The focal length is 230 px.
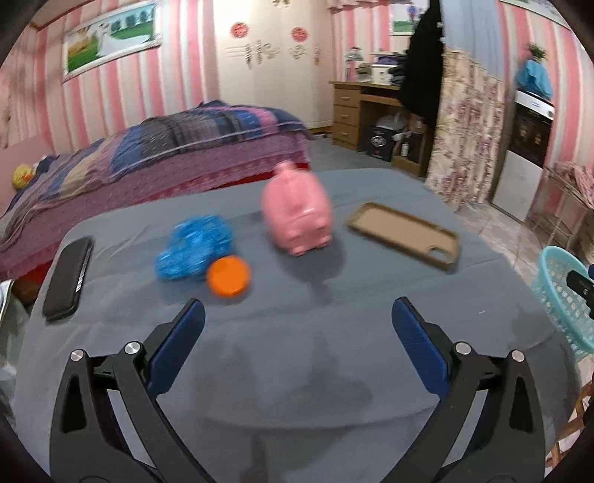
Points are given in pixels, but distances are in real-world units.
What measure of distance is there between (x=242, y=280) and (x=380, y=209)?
0.723 feet

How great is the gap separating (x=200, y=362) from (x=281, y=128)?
114.4 centimetres

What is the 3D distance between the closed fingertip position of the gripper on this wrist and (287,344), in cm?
6.8

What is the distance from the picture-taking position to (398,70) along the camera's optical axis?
1.396 meters

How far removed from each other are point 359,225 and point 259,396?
23.3 cm

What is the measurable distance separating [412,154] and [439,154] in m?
0.956

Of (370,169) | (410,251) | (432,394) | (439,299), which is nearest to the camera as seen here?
(432,394)

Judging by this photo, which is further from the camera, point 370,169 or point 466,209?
point 466,209

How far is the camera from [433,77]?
1.032 metres

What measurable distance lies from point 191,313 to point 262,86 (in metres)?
2.692

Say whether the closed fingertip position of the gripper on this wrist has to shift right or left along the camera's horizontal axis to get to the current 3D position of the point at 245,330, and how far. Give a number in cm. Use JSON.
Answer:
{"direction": "left", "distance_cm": 4.3}

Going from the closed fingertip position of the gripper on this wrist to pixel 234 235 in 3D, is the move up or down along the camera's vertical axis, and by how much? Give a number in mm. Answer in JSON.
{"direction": "up", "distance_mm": 36}

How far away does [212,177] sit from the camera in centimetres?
102.7

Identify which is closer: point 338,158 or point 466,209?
point 466,209

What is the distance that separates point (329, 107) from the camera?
273.1cm

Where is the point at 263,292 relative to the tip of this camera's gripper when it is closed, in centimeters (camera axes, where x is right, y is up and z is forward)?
(-3.2, -1.9, 8.7)

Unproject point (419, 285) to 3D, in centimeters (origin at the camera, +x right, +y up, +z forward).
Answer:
(12.8, -5.1, 21.1)

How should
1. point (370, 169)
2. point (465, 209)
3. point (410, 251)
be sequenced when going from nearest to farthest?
point (410, 251) → point (370, 169) → point (465, 209)

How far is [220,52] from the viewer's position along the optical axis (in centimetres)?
168.6

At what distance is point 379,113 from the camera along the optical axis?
79.36 inches

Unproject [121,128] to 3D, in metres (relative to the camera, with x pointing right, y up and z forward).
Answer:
(-2.082, 1.290, 1.911)

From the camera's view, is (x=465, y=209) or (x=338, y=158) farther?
(x=338, y=158)

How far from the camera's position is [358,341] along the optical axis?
17.0 centimetres

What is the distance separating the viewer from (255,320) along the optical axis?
0.192 meters

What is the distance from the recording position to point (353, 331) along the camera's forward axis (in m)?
0.179

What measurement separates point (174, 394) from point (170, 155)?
989 millimetres

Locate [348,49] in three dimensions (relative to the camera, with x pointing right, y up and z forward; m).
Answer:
(0.661, 2.385, 2.150)
